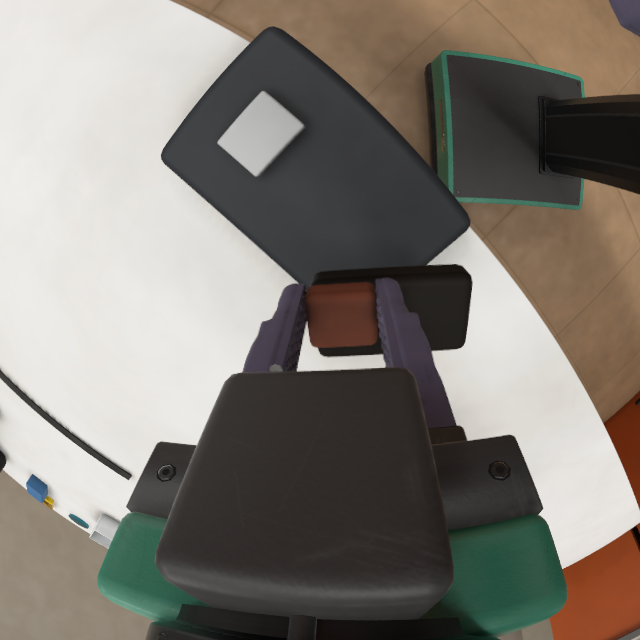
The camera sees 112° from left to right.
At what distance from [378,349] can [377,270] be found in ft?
0.148

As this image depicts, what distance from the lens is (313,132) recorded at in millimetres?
202

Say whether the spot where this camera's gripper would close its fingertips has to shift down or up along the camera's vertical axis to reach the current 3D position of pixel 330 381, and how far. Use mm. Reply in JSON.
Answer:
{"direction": "down", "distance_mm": 22}

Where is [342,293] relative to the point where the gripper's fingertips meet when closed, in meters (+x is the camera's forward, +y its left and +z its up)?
(-0.014, 0.000, 0.000)

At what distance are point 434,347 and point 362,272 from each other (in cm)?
6.1

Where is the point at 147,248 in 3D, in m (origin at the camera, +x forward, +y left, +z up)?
(0.314, 0.186, 0.077)

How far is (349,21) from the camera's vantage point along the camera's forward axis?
0.694 metres

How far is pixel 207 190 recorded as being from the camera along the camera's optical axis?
226mm

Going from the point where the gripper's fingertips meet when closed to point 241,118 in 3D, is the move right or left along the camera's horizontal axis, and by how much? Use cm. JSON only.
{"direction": "left", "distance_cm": 6.4}

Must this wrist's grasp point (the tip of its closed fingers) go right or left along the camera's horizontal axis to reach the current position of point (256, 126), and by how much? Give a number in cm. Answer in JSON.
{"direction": "left", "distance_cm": 5.4}

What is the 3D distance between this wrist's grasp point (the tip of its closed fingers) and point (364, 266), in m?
0.089

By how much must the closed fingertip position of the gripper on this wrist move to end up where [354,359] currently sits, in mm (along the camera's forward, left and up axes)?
(197, -28, -57)

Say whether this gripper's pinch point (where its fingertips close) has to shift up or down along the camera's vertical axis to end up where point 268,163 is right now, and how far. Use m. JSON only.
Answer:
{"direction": "up", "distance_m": 0.095}

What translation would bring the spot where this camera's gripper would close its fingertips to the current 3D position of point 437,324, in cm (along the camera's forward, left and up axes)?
(0.7, -5.5, -1.5)

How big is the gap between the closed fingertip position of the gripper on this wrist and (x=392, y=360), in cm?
7.1

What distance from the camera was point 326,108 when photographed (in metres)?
0.192

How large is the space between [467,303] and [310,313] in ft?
0.284

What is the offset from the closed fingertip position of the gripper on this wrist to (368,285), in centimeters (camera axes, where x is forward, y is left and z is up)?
(-0.9, -1.3, 0.4)

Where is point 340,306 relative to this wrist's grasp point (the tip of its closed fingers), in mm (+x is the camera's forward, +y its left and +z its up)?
(-14, 1, -6)

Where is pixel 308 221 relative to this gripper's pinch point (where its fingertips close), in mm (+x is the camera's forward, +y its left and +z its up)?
(66, 19, 60)
